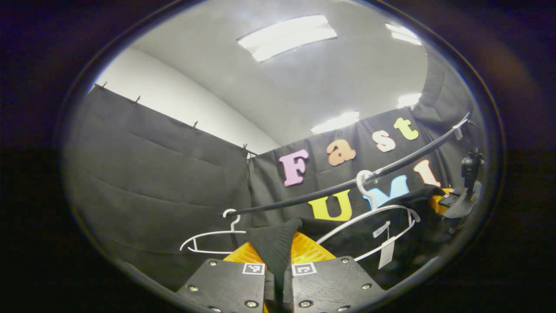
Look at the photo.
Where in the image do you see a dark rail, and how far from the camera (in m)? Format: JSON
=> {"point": [330, 191], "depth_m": 0.29}
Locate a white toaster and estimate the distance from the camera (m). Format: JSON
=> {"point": null, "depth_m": null}
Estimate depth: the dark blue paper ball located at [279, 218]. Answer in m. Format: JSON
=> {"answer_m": null}
